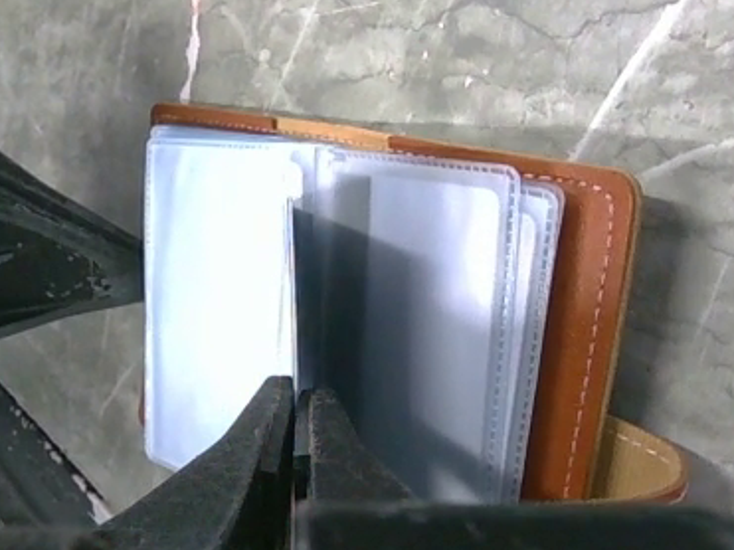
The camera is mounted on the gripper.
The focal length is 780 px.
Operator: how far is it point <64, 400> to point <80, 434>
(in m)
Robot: 0.017 m
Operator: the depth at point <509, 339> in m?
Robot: 0.138 m
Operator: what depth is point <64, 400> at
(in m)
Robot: 0.309 m
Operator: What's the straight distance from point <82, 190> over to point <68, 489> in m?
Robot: 0.126 m
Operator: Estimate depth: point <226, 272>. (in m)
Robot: 0.198 m
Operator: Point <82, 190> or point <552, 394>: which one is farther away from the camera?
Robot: Point <82, 190>
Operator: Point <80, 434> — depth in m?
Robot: 0.302 m
